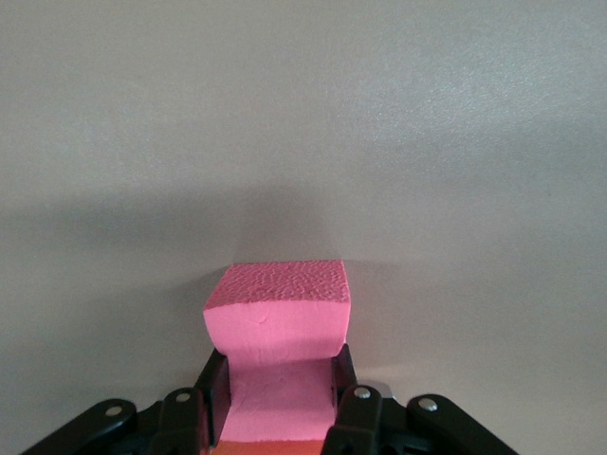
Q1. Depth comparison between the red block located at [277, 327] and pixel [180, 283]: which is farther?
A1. The more distant is pixel [180, 283].

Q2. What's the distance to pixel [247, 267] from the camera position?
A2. Roughly 0.18 meters from the viewpoint.

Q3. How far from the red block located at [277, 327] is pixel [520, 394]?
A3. roughly 0.16 meters

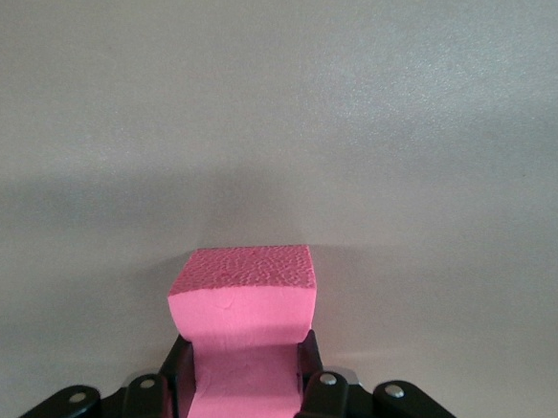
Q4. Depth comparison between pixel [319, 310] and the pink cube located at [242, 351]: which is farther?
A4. The more distant is pixel [319, 310].

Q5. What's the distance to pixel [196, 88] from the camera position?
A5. Roughly 0.18 meters from the viewpoint.

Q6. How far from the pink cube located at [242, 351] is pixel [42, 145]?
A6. roughly 0.14 meters

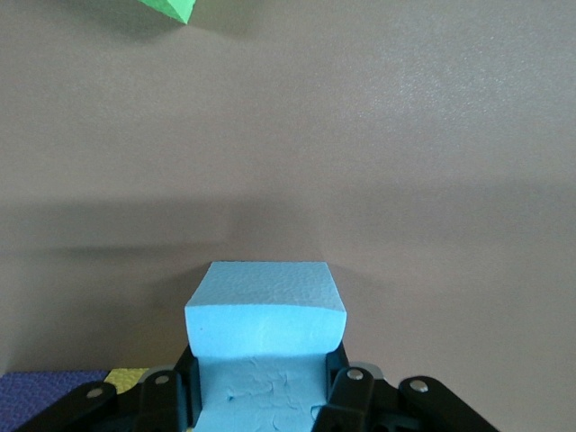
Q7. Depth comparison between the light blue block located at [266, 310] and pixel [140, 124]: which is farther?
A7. The more distant is pixel [140, 124].

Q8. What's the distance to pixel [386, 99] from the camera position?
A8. Roughly 0.17 meters from the viewpoint.

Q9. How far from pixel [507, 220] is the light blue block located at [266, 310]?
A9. roughly 0.14 meters

